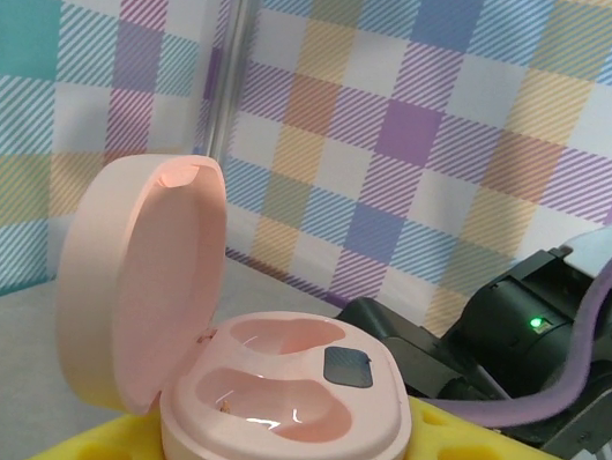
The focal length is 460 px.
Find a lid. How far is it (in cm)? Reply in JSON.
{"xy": [140, 284], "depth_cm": 7.8}
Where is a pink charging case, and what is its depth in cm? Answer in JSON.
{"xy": [290, 423], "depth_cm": 6.7}
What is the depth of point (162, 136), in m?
0.75
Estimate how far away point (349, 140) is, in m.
0.77
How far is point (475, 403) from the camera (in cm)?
20.1
